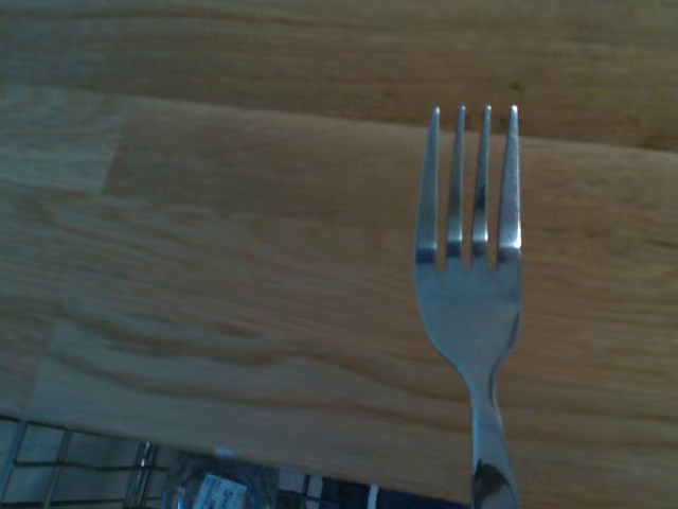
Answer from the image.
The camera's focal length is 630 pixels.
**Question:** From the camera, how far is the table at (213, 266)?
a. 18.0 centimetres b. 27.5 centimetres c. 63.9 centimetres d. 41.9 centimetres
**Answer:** b

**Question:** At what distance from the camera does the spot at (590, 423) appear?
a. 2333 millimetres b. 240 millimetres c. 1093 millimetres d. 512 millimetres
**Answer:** b

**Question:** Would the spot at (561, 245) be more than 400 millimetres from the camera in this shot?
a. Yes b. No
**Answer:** b

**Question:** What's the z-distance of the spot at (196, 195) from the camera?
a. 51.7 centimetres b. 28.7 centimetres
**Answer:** b

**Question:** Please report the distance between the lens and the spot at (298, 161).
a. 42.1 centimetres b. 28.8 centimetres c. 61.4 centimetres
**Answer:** b

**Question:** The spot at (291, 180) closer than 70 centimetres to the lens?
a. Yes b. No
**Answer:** a

